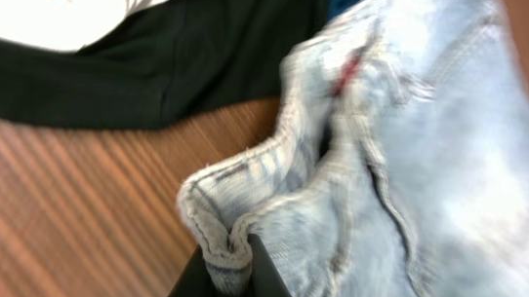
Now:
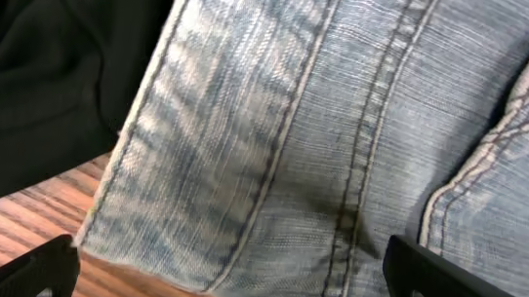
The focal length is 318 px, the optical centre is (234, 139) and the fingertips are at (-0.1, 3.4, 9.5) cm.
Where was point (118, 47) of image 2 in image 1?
[186, 78]
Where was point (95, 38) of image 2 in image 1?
[175, 68]
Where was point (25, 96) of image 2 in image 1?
[116, 79]
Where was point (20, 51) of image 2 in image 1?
[129, 54]
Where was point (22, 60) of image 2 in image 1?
[127, 60]
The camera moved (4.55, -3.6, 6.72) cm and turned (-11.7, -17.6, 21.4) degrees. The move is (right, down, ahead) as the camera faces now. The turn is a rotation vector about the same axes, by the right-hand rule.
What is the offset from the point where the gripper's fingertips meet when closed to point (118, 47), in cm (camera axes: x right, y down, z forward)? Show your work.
Same point in image 1: (186, 78)
Lens distortion: small
With the camera's turn undone = (186, 78) rotated by (11.7, 17.6, -21.4) degrees = (250, 14)
Shift in x = 250 − 118 = 132 px
Pixels from centre = 250 − 234 = 16 px
Depth = (focal length × move right − pixels from centre × move ahead) ÷ shift = (318 × 4.55 − 16 × 6.72) ÷ 132 = (1446.9 − 107.52) ÷ 132 = 1339.38 ÷ 132 = 10.1 cm
Right of the camera = (x − centre x) × depth ÷ focal length = (118 − 234) × 10.1 ÷ 318 = -3.7 cm
Down from the camera = (y − centre y) × depth ÷ focal length = (47 − 139) × 10.1 ÷ 318 = -2.9 cm
From the fingertips = (right, down, depth) − fingertips = (-3.7, -2.9, 10.1) − (-0.1, 3.4, 9.5) = (-3.6, -6.3, 0.6) cm
Is that point where the fingertips would close? no
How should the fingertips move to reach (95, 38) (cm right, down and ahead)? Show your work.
Same point in image 1: (175, 68)
Lens distortion: small
With the camera's turn undone = (175, 68) rotated by (11.7, 17.6, -21.4) degrees = (236, 9)
Shift in x = 236 − 95 = 141 px
Pixels from centre = 236 − 234 = 2 px
Depth = (focal length × move right − pixels from centre × move ahead) ÷ shift = (318 × 4.55 − 2 × 6.72) ÷ 141 = (1446.9 − 13.44) ÷ 141 = 1433.46 ÷ 141 = 10.2 cm
Right of the camera = (x − centre x) × depth ÷ focal length = (95 − 234) × 10.2 ÷ 318 = -4.5 cm
Down from the camera = (y − centre y) × depth ÷ focal length = (38 − 139) × 10.2 ÷ 318 = -3.2 cm
From the fingertips = (right, down, depth) − fingertips = (-4.5, -3.2, 10.2) − (-0.1, 3.4, 9.5) = (-4.4, -6.6, 0.7) cm
Is that point where the fingertips would close? no
